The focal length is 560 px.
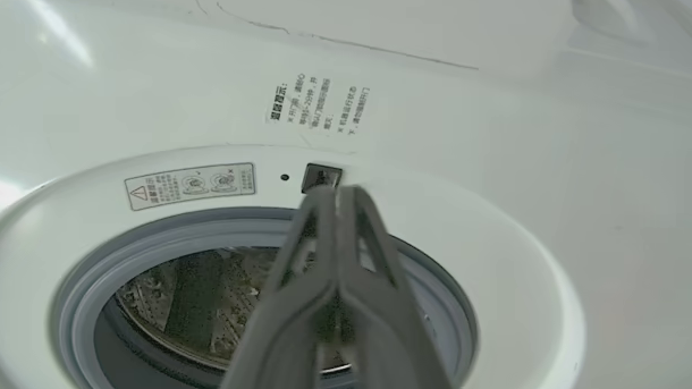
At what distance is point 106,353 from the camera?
1.593 feet

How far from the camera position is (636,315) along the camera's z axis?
41.7 centimetres

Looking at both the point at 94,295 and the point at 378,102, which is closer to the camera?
the point at 378,102

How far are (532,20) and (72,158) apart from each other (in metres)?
0.29

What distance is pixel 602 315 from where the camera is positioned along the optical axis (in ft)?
1.36

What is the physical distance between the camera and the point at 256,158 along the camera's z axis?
1.096ft

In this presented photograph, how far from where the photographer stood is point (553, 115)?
299mm

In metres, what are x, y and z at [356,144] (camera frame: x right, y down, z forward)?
(0.006, -0.028, 0.305)

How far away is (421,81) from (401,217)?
4.48 inches

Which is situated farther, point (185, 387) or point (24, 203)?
point (185, 387)

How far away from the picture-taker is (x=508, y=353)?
0.48 metres

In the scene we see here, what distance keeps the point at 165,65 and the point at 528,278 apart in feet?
0.96

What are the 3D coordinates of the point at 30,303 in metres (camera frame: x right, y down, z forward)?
(-0.236, 0.081, 0.412)

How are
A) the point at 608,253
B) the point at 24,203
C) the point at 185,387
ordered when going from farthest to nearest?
the point at 185,387
the point at 608,253
the point at 24,203

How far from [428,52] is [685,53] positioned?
0.744ft

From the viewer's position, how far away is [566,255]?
370mm

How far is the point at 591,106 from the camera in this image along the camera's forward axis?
0.30m

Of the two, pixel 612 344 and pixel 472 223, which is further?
pixel 612 344

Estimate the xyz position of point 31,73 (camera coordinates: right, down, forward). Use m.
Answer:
(-0.157, -0.061, 0.271)

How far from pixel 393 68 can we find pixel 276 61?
5.8cm

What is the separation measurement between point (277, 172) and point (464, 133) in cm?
11.5

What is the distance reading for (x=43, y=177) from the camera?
0.31 meters

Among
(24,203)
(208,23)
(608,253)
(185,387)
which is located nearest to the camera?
(208,23)
